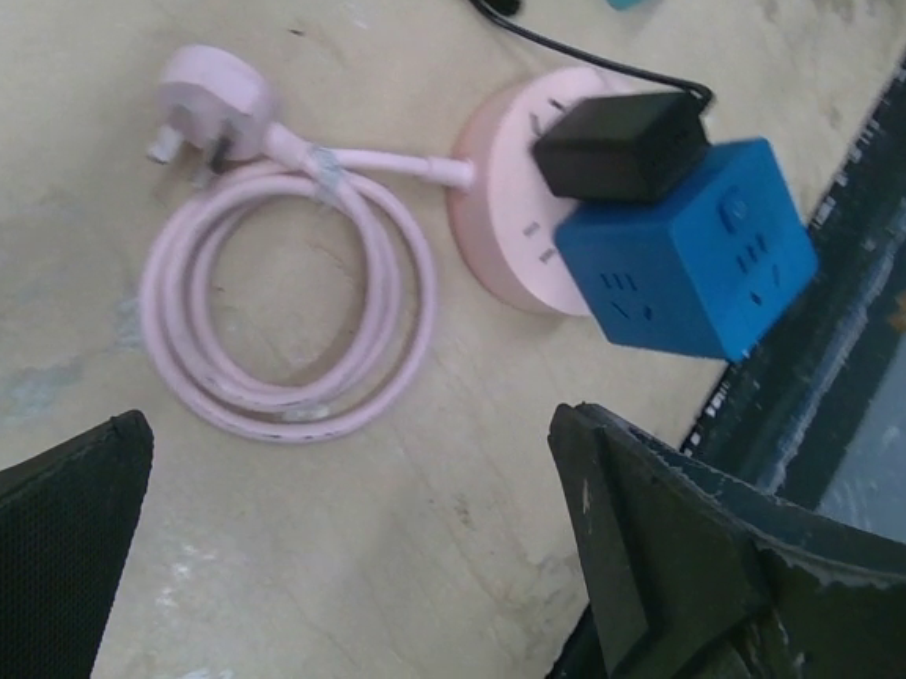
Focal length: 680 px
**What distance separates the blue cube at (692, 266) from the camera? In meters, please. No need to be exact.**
About 0.22m.

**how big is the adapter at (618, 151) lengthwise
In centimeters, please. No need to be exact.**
About 6cm.

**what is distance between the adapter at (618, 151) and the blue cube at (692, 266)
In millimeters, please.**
About 45mm.

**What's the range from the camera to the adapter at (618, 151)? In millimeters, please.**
About 222mm.

